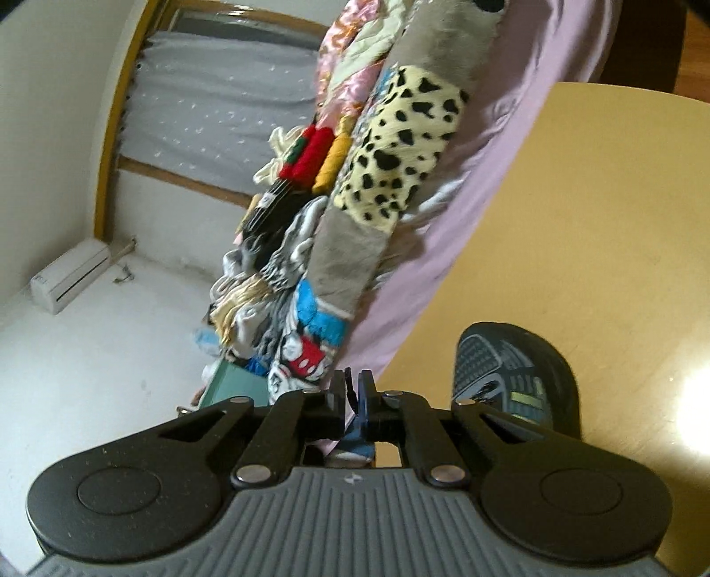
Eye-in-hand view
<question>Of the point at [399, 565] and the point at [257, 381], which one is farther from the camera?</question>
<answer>point at [257, 381]</answer>
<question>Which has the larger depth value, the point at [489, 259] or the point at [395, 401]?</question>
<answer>point at [489, 259]</answer>
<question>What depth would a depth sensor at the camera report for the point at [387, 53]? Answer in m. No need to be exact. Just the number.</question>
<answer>1.03</answer>
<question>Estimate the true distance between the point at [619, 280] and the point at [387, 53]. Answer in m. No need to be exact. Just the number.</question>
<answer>1.27</answer>
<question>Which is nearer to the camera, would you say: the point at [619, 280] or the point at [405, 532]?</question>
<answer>point at [405, 532]</answer>
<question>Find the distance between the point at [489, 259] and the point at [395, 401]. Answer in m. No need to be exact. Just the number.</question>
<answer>0.36</answer>
